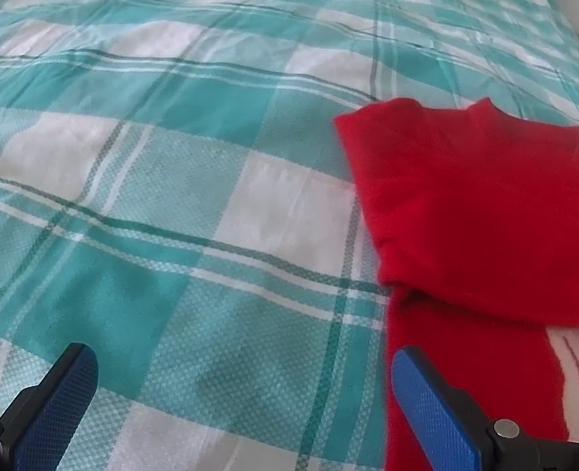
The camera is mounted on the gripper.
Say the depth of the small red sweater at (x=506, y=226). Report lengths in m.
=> 0.234 metres
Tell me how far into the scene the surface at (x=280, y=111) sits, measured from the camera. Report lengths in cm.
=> 26.9 centimetres
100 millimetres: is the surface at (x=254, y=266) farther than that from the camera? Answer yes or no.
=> yes
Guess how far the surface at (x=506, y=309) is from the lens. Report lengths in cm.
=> 19.4 centimetres
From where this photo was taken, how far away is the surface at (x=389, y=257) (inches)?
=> 7.9 inches
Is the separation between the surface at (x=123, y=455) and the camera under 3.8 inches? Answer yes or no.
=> no
